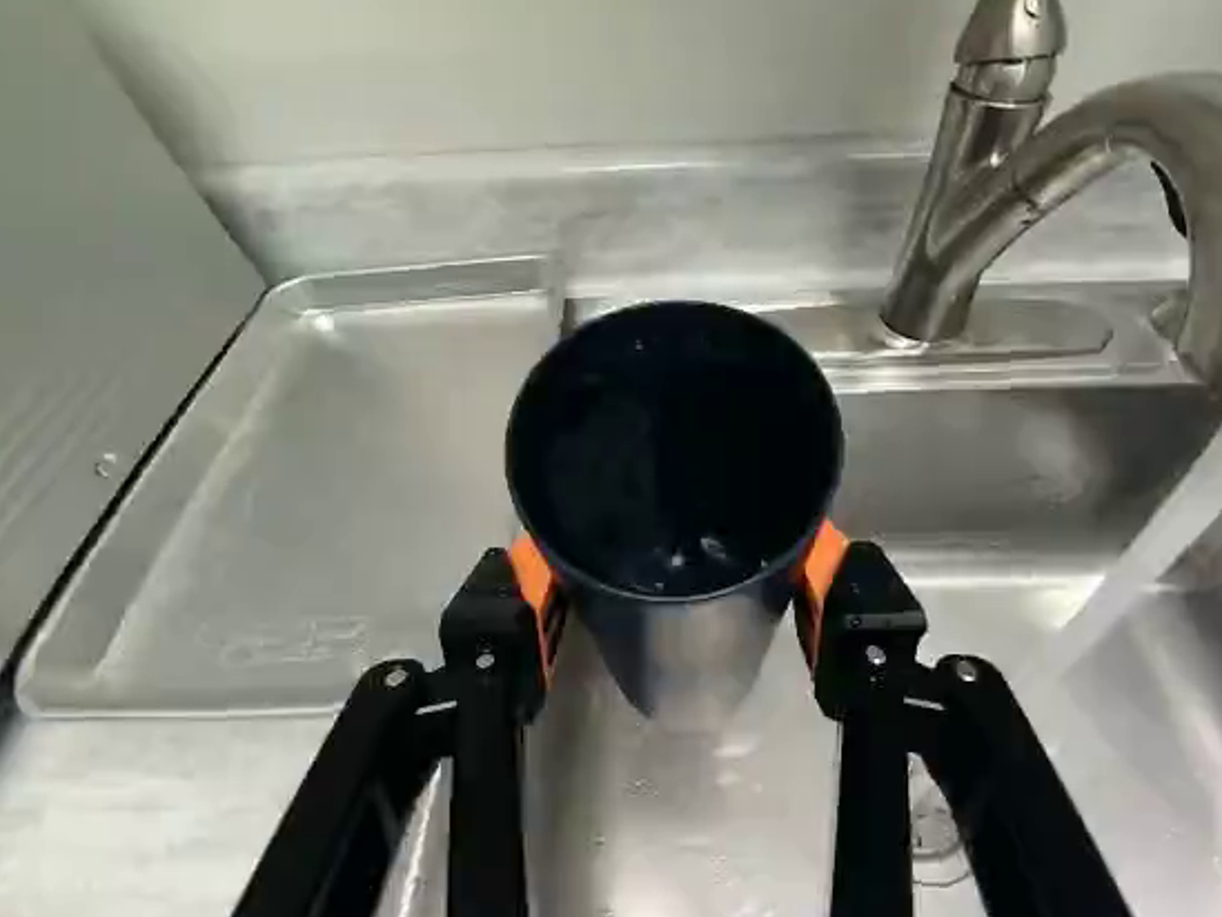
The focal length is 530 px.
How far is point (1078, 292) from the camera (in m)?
0.401
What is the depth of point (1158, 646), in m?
0.431
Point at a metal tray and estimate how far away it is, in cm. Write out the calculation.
Position in the image: (290, 544)
Opposite edges: (192, 712), (493, 260)
Apparent size = √((493 − 192)² + (712 − 260)²) = 543 px
True size ≈ 32.6 cm
Depth = focal length × true size ÷ apparent size = 530 × 32.6 ÷ 543 = 31.8 cm
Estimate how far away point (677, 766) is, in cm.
39.5
